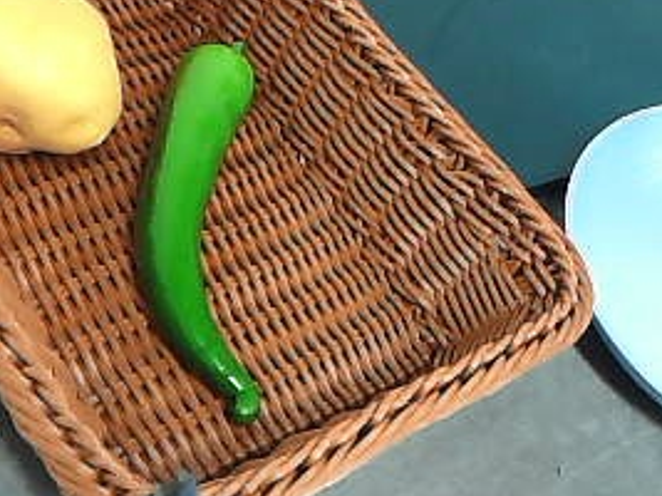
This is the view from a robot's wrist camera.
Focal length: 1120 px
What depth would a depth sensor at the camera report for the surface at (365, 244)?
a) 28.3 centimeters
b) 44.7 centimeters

b)

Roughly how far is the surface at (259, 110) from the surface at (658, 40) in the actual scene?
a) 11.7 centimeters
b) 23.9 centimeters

b)

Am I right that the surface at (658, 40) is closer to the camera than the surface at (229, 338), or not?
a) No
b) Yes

a)

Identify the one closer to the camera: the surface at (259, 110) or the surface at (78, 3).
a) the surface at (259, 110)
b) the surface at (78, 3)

b)

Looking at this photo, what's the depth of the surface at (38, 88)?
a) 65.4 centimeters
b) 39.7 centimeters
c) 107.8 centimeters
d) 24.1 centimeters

b)

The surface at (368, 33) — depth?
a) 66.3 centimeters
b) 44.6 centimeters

b)

